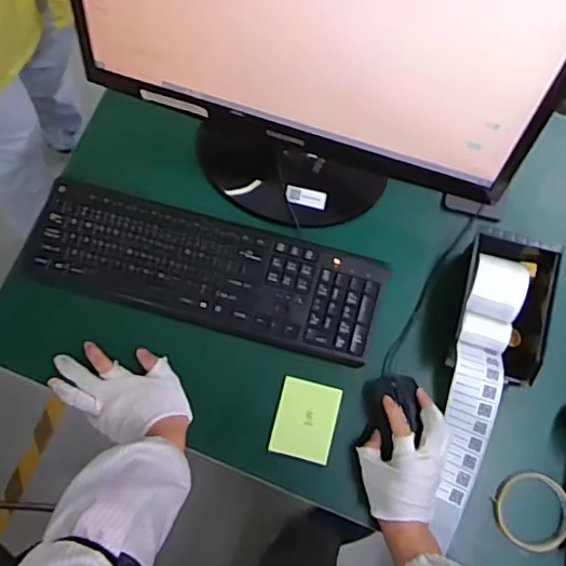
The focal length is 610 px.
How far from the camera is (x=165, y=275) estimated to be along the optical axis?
0.776m

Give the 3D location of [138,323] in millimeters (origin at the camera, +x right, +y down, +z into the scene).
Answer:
(-183, 51, 766)

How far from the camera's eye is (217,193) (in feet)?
2.686

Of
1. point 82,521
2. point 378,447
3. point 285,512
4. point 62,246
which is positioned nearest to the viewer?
point 82,521

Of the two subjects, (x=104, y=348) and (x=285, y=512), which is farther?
(x=285, y=512)

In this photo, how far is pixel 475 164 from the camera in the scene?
67.0cm

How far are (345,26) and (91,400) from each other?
520 millimetres

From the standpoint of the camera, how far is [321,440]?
2.414ft

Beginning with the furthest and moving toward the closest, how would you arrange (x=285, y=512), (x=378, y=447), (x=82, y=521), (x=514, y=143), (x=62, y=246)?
(x=285, y=512) → (x=62, y=246) → (x=378, y=447) → (x=514, y=143) → (x=82, y=521)

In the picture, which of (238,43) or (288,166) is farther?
(288,166)

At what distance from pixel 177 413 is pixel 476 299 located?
1.287 ft

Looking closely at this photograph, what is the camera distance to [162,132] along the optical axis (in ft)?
2.723

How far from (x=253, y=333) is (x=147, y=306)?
14.0 cm

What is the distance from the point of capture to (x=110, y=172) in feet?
2.710

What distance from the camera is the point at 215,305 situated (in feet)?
2.511

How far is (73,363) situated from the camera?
2.482ft

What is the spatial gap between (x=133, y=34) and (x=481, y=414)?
1.928 ft

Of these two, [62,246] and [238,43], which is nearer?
[238,43]

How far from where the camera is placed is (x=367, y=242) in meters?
0.799

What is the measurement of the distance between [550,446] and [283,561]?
2.092 ft

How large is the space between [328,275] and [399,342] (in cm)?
12.3

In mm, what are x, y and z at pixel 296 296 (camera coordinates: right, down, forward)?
(17, 17, 763)

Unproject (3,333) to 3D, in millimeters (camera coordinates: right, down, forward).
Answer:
(-351, 63, 761)
